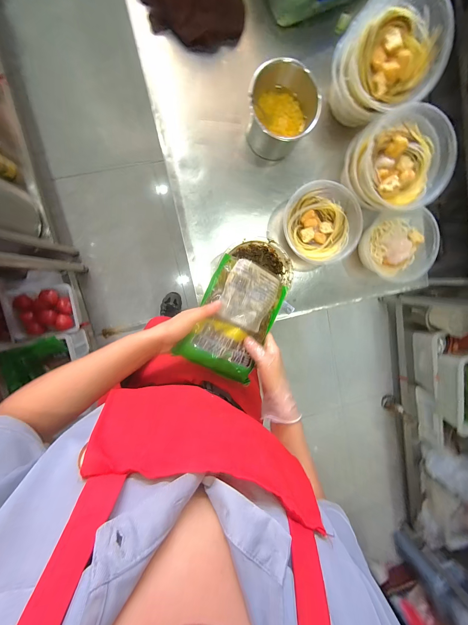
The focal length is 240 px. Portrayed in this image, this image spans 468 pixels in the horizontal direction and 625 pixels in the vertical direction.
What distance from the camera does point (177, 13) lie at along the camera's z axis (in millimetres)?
456

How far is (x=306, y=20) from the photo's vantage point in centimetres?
52.1

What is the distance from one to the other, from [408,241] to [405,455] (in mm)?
1687

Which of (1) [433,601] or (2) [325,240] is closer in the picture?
(2) [325,240]

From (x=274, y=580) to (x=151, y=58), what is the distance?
0.798 m

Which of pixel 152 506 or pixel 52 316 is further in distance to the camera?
pixel 52 316

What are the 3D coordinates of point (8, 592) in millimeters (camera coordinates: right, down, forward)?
(-128, 158, 134)

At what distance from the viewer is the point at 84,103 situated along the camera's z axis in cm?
138.4

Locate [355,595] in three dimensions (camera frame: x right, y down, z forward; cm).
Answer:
(9.6, 22.4, 18.7)

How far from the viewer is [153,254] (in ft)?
4.222

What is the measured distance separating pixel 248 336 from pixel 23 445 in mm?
307

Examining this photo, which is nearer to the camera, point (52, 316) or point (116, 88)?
point (52, 316)

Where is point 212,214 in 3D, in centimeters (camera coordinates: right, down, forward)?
(-4.8, -21.8, 52.7)

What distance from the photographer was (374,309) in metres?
1.450

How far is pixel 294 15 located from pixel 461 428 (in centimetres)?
168.4

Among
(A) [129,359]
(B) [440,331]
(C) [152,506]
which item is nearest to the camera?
(C) [152,506]

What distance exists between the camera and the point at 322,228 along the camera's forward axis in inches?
20.92

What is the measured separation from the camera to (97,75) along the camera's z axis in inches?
53.53

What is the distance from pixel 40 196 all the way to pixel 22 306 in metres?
0.494

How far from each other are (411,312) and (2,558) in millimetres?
1631

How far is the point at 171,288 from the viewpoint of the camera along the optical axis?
1.319m

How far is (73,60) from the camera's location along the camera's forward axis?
4.167 feet

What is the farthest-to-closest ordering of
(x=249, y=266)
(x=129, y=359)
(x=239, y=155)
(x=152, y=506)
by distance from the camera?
(x=239, y=155) → (x=249, y=266) → (x=129, y=359) → (x=152, y=506)
